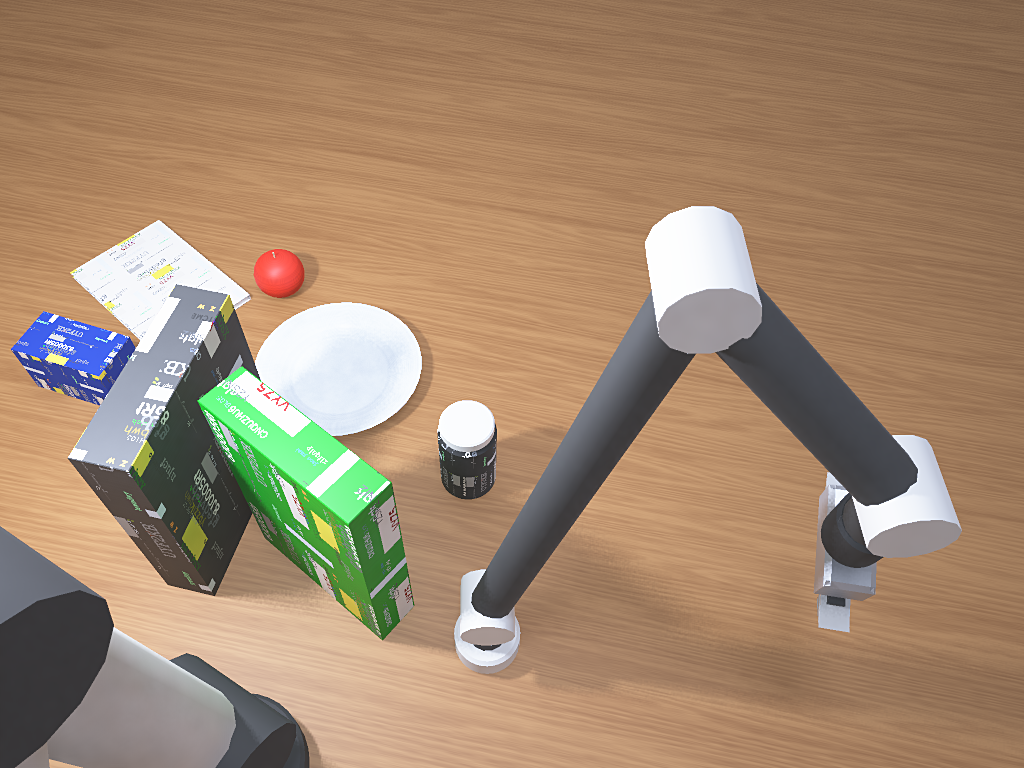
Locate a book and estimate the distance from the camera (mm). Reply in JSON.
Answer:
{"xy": [150, 276], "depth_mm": 1232}

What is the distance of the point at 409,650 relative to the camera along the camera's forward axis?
93.5 cm

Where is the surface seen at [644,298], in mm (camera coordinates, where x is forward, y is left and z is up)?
(1247, -197, 127)

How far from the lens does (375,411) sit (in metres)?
1.103

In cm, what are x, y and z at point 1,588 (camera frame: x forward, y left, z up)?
(38.1, 23.1, -9.3)

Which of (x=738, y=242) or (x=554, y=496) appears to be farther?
(x=554, y=496)

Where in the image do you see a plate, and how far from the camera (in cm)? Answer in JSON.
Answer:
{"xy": [342, 365], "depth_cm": 115.6}

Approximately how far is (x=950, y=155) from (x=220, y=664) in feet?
4.583

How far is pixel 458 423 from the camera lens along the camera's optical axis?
0.958 m

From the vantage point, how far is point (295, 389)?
3.708ft

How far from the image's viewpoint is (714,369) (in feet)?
3.853

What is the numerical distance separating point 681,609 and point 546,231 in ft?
2.061

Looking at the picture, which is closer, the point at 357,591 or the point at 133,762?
the point at 133,762

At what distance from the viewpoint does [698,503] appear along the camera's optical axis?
105.1 centimetres

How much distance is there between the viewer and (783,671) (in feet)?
3.060

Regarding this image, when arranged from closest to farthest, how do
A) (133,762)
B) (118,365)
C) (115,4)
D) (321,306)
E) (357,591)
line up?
(133,762), (357,591), (118,365), (321,306), (115,4)

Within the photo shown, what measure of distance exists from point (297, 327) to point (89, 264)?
0.346 meters

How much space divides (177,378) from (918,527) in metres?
0.632

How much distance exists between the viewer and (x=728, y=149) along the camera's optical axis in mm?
1452
